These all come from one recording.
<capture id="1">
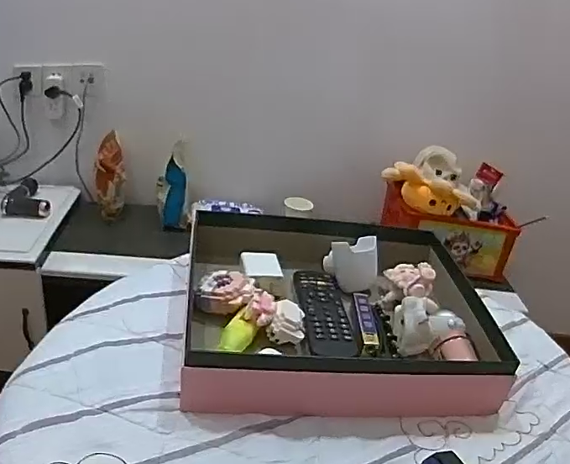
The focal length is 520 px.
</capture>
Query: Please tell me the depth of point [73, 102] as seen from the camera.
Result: Roughly 1.247m.
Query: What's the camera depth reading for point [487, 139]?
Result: Roughly 1.401m.
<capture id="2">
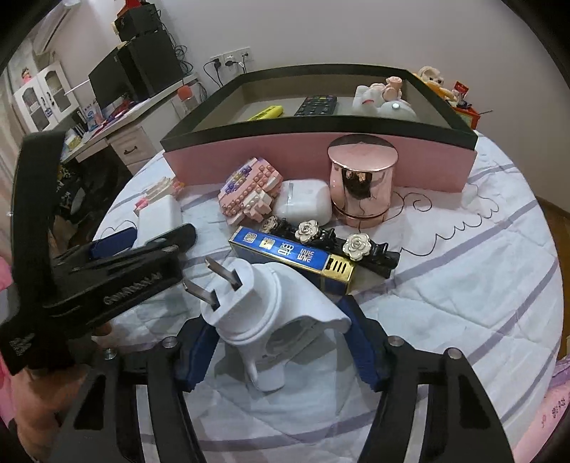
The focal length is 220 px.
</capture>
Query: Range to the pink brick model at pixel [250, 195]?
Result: Roughly 0.146m.
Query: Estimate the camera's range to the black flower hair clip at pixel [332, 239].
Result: Roughly 0.123m.
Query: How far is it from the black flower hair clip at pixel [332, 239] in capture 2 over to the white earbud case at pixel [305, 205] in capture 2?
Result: Roughly 0.035m.
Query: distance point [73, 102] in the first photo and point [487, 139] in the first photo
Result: Roughly 1.135m.
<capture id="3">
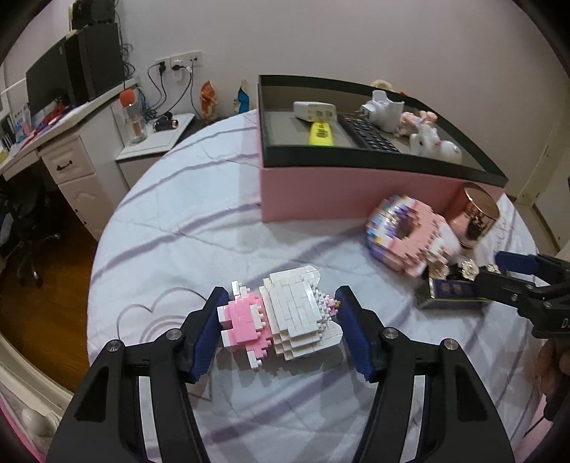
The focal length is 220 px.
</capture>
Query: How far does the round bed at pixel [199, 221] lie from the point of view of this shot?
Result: Roughly 0.153m.
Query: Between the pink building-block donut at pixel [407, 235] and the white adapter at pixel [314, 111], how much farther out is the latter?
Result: Roughly 0.103m.
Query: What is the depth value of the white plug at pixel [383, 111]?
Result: Roughly 0.244m.
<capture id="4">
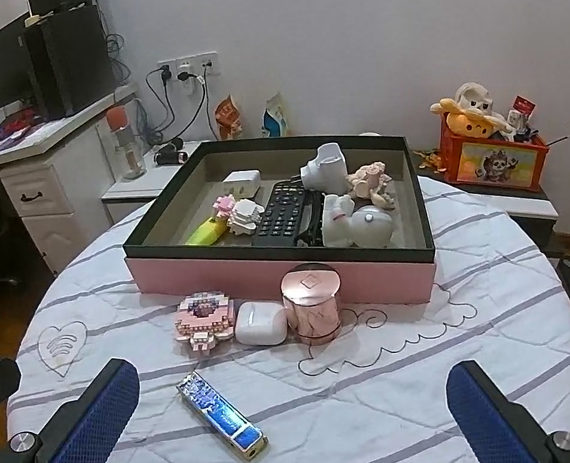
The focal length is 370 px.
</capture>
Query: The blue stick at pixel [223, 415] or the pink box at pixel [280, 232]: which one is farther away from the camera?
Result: The pink box.
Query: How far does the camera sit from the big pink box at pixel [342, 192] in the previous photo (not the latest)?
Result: Roughly 0.143m.
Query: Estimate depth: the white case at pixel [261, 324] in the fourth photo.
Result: Roughly 0.290m.
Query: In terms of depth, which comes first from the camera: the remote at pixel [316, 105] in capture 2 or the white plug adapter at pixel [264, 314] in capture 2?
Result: The white plug adapter.
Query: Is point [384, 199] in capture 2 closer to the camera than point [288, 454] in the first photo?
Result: Yes.
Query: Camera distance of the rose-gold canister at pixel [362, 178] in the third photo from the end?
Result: Roughly 0.117m.
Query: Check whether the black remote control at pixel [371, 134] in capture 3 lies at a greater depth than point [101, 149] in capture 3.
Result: No.
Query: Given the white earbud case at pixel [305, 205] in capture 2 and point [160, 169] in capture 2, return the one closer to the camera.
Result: The white earbud case at pixel [305, 205] in capture 2.
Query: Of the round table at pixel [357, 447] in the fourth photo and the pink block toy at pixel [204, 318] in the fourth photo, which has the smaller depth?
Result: The round table.
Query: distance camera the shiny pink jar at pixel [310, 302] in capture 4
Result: Roughly 0.263m.
